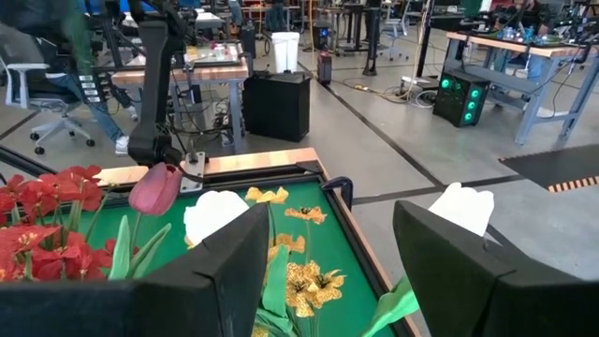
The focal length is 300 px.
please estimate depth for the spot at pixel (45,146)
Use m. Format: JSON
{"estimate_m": 2.83}
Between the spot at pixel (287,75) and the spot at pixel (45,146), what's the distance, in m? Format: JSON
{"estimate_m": 2.39}
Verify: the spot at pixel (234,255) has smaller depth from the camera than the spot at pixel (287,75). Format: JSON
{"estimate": true}
